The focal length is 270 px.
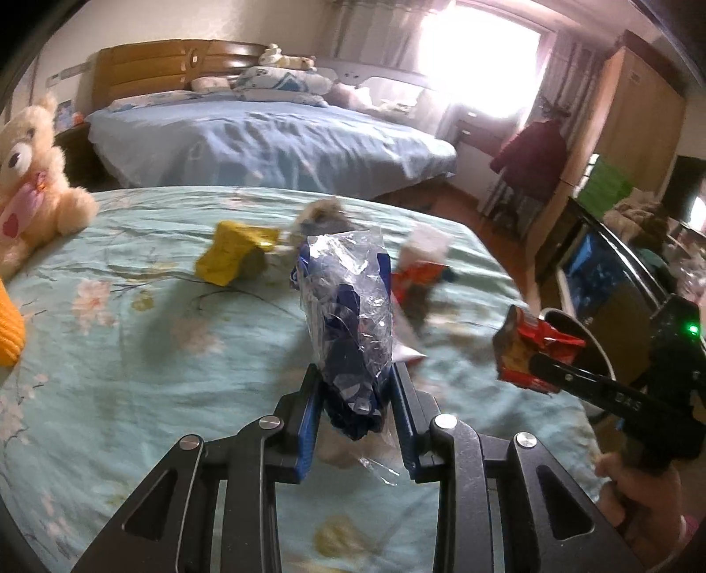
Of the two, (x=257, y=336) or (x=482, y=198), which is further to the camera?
(x=482, y=198)

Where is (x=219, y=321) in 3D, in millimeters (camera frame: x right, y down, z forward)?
(-105, 14, 188)

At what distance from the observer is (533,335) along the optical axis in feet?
0.593

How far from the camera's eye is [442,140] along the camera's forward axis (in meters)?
1.611

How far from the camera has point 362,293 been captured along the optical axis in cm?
12.0

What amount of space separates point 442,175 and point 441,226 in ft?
4.340

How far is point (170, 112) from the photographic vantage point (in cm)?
63.1

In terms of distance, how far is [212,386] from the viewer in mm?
152

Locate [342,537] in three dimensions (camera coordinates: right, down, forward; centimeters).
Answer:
(-0.9, 12.7, 10.7)

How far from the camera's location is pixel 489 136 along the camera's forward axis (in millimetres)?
1982

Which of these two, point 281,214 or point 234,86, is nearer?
point 281,214

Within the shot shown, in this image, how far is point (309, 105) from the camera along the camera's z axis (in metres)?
1.412

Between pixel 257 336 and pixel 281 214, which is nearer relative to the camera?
pixel 257 336

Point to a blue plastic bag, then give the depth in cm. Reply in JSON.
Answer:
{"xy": [348, 334], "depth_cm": 11.0}

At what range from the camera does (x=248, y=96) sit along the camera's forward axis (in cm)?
121.4

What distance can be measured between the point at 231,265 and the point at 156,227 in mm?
150

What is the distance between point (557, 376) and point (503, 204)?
2465 millimetres

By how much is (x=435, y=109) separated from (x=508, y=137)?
3.013 ft
